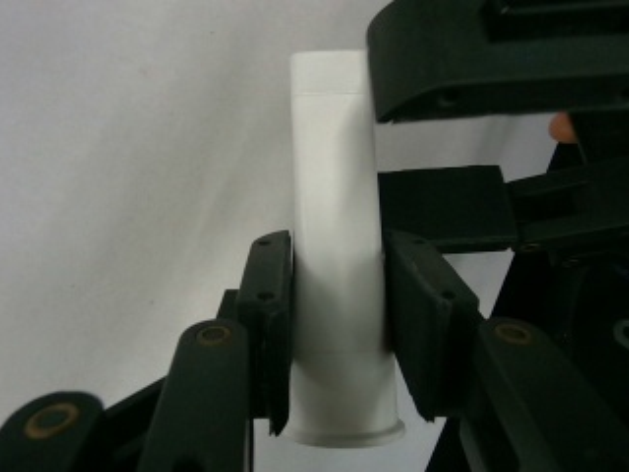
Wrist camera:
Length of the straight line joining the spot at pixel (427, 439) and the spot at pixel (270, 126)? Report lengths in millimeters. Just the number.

159

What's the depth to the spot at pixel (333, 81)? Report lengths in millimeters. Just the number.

86

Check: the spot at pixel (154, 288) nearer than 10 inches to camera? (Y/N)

Y

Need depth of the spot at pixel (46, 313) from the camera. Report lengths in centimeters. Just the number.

16

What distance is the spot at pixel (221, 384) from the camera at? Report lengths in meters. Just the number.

0.05

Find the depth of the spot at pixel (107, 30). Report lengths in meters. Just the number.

0.17

